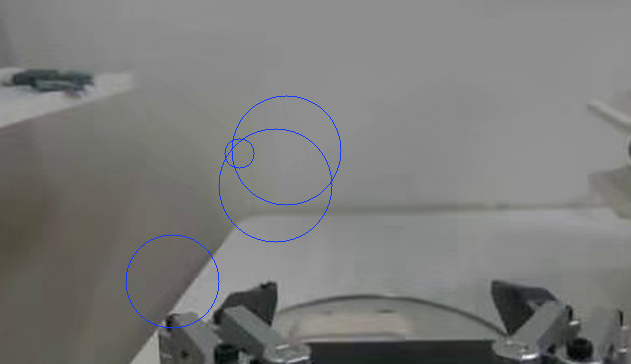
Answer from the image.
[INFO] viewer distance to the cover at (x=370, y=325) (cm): 34.9
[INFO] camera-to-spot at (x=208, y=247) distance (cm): 78.0
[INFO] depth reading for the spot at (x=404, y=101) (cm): 67.1
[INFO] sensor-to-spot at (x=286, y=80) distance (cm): 68.7
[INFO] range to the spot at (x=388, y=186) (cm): 70.8
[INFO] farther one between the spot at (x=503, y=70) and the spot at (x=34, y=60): spot at (x=34, y=60)
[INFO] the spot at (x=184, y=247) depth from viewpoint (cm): 78.5
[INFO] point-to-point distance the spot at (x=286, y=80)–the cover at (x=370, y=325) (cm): 41.2
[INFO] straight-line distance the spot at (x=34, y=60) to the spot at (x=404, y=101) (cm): 49.6
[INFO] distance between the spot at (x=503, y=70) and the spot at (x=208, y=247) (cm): 47.0
